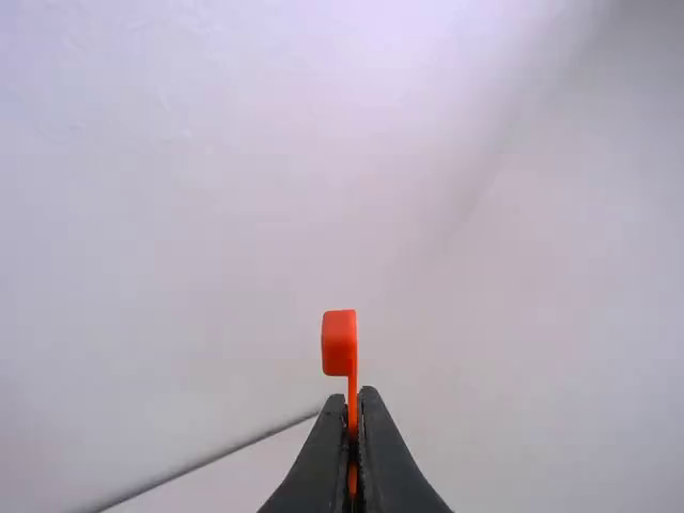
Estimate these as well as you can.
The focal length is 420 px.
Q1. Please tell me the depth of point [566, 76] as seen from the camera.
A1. 85.4 centimeters

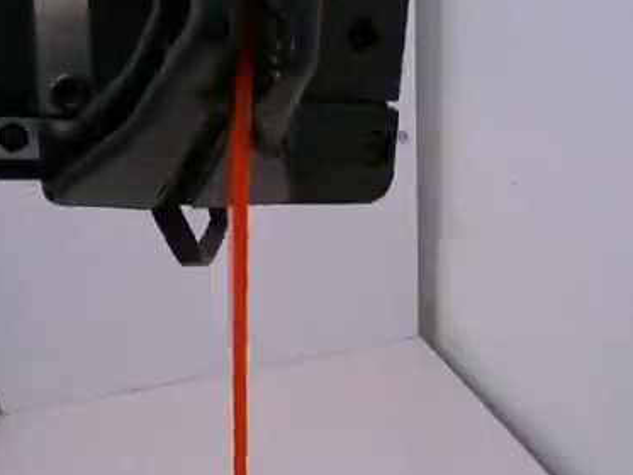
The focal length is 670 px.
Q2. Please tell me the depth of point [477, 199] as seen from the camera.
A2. 84.3 centimeters

